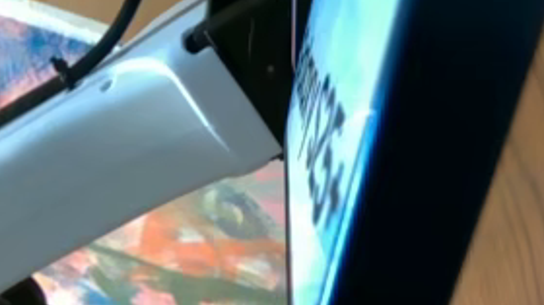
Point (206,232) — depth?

Roughly 110 cm from the viewpoint.

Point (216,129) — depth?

Roughly 22 cm from the viewpoint.

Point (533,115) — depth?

Roughly 57 cm from the viewpoint.

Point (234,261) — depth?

Roughly 115 cm from the viewpoint.

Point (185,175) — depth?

Roughly 23 cm from the viewpoint.

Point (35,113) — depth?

Roughly 23 cm from the viewpoint.

